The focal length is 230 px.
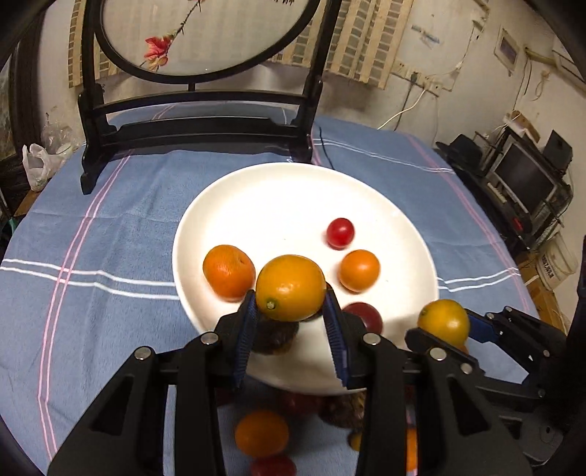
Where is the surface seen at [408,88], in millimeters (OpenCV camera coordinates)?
(600, -770, 821)

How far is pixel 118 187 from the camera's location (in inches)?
9.41

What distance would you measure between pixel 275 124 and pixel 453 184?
1.445 ft

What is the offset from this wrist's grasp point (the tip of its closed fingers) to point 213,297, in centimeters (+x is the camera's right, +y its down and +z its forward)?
(-6.1, 1.0, 4.0)

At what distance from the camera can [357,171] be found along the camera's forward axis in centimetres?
37.0

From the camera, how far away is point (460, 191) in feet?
1.37

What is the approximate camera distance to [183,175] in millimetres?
274

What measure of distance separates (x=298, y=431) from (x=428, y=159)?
0.64m

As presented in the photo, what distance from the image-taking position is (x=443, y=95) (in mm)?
831

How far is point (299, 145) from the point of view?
0.32 meters

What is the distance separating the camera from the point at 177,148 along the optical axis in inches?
12.20

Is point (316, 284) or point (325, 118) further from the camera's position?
point (325, 118)

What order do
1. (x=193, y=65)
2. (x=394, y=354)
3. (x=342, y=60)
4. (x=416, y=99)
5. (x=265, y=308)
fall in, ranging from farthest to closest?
(x=416, y=99) → (x=342, y=60) → (x=193, y=65) → (x=265, y=308) → (x=394, y=354)

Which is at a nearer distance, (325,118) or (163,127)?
(163,127)

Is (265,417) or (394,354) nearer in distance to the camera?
(394,354)

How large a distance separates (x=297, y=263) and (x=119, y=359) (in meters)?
0.17

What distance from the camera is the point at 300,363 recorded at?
5.76 inches

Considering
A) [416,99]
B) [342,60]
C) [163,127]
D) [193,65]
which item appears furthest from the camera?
[416,99]

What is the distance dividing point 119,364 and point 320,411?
0.16m

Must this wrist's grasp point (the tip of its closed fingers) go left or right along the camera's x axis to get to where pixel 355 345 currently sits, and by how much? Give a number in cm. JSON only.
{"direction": "right", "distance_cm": 2.5}

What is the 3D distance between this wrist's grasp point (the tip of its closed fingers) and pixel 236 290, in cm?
4.8

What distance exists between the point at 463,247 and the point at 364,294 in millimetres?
240

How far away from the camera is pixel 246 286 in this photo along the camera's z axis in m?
0.16

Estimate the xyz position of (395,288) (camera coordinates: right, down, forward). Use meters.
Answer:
(0.112, 0.050, 0.216)

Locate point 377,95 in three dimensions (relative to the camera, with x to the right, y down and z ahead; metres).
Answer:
(0.425, -0.707, 0.863)

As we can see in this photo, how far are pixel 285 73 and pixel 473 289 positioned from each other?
3.263 ft

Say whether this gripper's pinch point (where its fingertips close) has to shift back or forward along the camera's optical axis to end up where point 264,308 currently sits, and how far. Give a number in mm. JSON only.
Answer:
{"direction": "back", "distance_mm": 29}
